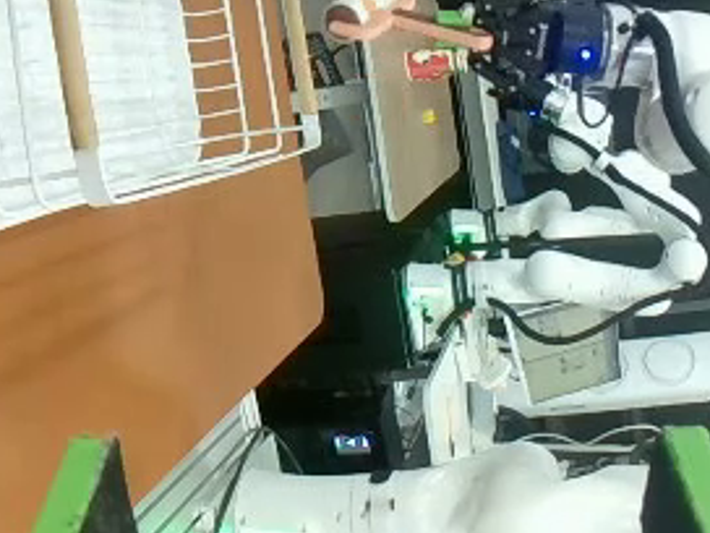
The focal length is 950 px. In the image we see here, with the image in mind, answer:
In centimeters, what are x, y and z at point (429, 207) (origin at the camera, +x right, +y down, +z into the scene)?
(21.0, -16.5, 267.1)

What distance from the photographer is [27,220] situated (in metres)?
0.631

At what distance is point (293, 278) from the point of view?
120.2 centimetres

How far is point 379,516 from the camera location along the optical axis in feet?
3.537

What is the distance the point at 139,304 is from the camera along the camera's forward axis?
782 millimetres

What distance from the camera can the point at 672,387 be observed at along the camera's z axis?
3.427 meters

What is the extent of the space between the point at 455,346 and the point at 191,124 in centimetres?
161.3

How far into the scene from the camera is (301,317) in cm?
121.3

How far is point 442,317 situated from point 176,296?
5.047 feet

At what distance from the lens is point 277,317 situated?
3.686ft

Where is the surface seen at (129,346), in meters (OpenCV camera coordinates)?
(-0.184, 0.066, 0.756)

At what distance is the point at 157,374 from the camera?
0.804 m

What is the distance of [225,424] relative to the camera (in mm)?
1111

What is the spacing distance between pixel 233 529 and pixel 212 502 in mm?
39

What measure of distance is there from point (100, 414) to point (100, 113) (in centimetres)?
23.9

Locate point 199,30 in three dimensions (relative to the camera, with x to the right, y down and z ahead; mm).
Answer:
(-166, -248, 971)

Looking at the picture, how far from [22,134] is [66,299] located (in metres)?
0.125
